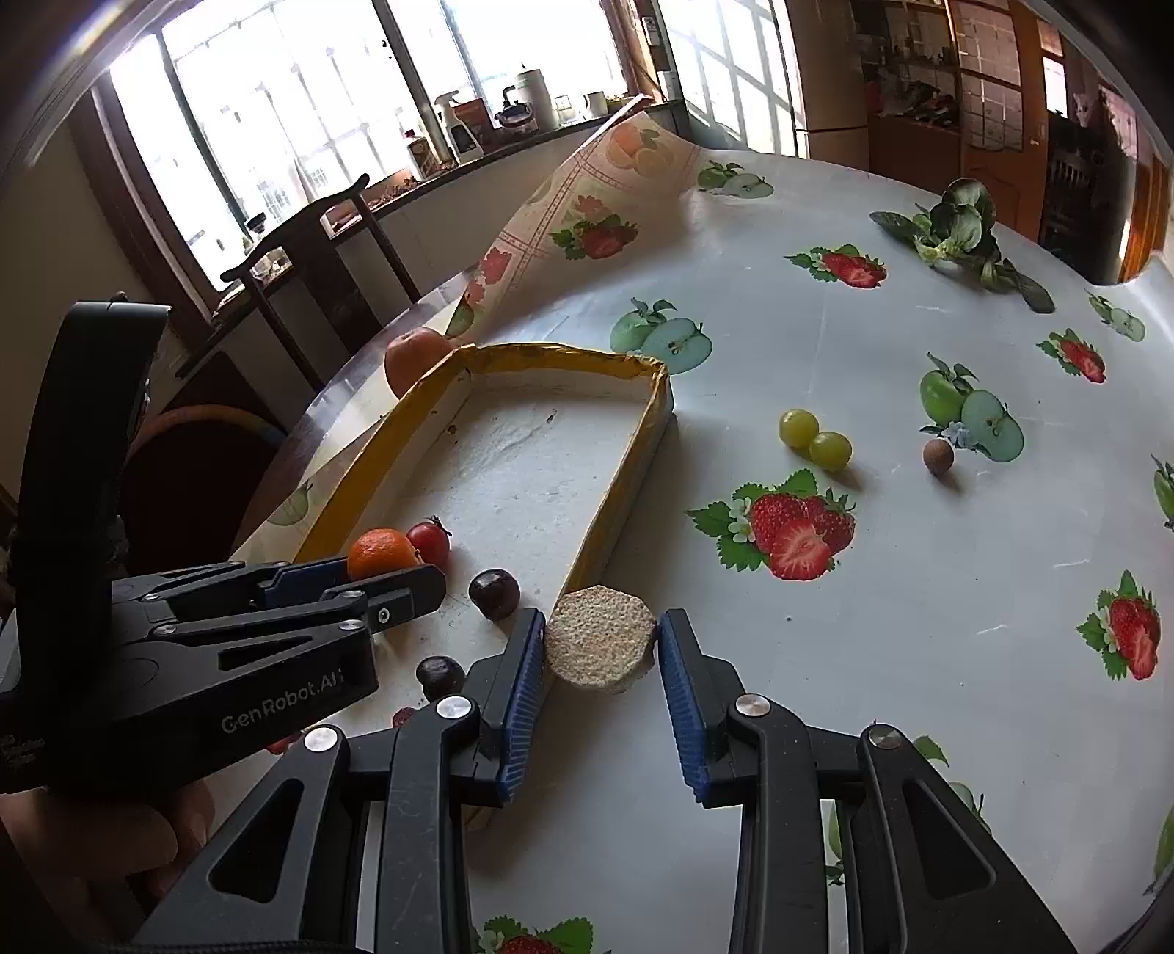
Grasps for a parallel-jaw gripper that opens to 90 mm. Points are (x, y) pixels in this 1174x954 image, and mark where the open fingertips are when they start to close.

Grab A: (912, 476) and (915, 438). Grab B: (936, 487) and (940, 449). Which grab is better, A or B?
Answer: B

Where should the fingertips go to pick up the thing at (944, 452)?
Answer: [[919, 439], [947, 495]]

